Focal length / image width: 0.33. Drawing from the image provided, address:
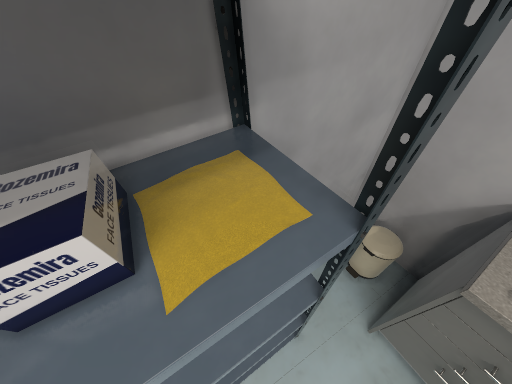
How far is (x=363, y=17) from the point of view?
1.977 feet

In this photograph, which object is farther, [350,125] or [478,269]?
[350,125]

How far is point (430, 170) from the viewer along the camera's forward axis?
1.05 m

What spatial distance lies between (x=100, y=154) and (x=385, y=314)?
66.72 inches

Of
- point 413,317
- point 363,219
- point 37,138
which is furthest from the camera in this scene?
point 413,317

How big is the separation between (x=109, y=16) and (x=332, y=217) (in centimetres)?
52.6

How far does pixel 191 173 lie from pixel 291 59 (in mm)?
450

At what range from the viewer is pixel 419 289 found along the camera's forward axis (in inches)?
42.93

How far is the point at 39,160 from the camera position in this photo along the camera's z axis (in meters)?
0.40

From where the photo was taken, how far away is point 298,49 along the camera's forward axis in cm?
55.2

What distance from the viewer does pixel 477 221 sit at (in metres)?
0.97

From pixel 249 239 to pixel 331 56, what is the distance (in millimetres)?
670

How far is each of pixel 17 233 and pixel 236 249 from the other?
0.25 meters

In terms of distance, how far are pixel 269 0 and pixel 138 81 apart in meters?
0.36

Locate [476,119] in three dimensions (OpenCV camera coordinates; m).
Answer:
(0.967, -0.318, 0.826)

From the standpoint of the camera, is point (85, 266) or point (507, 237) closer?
point (85, 266)

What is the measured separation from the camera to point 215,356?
50.0 cm

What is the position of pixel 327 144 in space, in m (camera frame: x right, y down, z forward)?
(0.348, -0.232, 0.919)

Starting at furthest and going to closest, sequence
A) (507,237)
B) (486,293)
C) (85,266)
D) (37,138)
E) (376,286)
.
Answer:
(376,286)
(507,237)
(486,293)
(37,138)
(85,266)

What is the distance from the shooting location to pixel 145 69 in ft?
1.31

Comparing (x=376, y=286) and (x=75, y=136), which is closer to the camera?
(x=75, y=136)

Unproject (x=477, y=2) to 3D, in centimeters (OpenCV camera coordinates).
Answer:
(82.5, -70.6, 70.2)

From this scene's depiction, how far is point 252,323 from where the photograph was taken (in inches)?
21.46
